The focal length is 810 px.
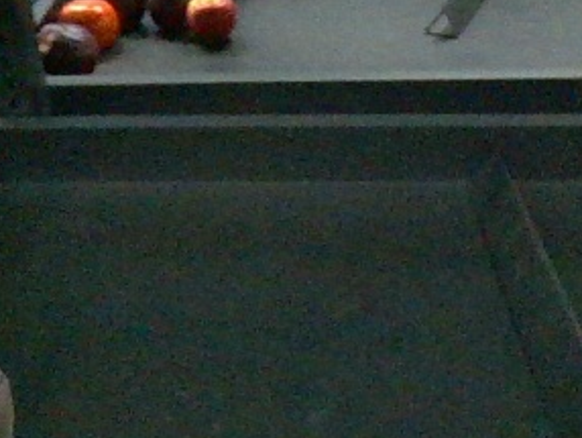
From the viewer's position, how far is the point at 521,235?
2.393 ft

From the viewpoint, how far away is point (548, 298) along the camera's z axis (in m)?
0.65

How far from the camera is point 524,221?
735 millimetres

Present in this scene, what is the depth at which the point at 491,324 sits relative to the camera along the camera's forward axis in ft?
2.29

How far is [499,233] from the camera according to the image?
2.564 feet

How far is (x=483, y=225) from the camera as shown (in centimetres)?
82.2

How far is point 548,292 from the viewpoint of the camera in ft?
2.14

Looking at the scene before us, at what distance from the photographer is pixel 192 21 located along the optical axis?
117.0 centimetres
